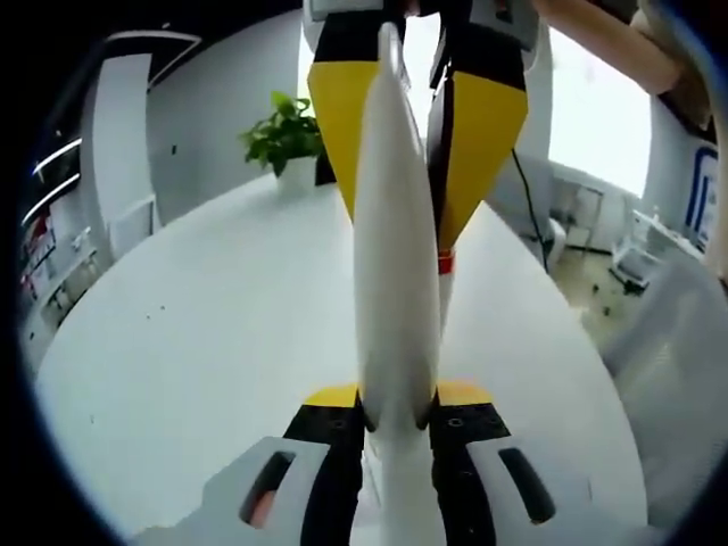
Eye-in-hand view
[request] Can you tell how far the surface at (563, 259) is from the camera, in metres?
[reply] About 2.003 m.
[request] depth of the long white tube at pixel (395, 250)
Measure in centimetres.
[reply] That's 5.3 cm.
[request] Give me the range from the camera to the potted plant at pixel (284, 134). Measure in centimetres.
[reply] I'd estimate 61.7 cm.
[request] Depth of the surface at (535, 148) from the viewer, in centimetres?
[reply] Maybe 174.2 cm.
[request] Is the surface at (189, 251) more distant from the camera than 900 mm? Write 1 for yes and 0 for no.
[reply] 0
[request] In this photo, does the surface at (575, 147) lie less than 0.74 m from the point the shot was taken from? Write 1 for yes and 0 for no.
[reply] 0
